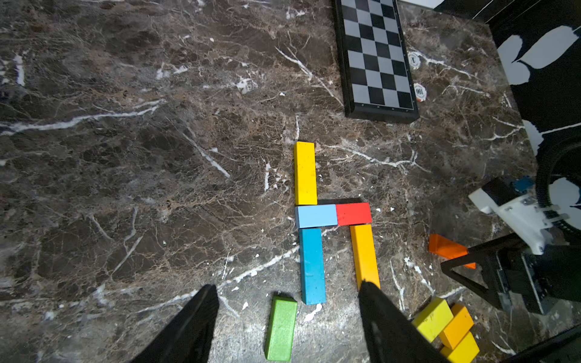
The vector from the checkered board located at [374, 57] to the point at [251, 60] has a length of 23 cm.
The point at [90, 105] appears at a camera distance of 26 cm.
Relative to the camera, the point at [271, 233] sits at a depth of 28 cm.
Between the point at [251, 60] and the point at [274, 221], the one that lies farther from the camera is the point at [251, 60].
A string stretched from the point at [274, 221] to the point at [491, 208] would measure 29 cm.
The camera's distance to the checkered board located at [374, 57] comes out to 38 cm.
